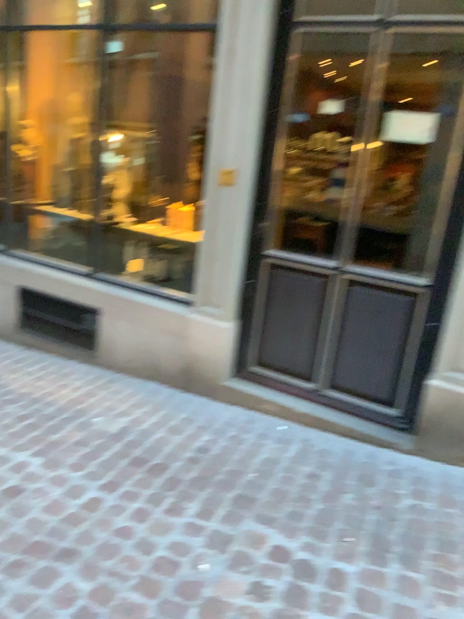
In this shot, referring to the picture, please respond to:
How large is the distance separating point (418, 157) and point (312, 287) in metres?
0.80

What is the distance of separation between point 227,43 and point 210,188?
0.71 metres

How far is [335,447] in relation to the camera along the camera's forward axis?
246cm

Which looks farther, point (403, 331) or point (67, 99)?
point (67, 99)

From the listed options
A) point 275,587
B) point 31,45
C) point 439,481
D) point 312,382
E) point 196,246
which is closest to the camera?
point 275,587

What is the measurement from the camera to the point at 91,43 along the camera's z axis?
4270mm

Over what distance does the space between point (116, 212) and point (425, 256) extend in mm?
2192

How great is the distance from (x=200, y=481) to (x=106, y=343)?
1.41 metres

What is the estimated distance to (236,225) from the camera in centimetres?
270

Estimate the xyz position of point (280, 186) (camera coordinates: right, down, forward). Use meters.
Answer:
(0.25, -0.60, 2.64)

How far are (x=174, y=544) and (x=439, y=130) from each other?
2.03 metres

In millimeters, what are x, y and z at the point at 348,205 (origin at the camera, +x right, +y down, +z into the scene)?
(568, -472, 2506)

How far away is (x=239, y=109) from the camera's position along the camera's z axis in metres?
2.58

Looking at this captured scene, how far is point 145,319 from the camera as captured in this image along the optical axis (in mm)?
3100

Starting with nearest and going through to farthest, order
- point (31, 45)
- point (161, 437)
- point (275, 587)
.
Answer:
1. point (275, 587)
2. point (161, 437)
3. point (31, 45)

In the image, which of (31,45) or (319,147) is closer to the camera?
(319,147)

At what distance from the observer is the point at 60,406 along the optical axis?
2781 mm

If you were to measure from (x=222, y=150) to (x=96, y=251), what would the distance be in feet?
4.22

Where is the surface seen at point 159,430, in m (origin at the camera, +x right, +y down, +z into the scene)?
(-0.36, 0.63, 2.56)

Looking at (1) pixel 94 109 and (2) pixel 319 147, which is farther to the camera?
(1) pixel 94 109

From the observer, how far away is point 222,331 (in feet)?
9.32

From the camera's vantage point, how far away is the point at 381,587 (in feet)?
5.33

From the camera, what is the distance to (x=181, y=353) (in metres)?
3.01
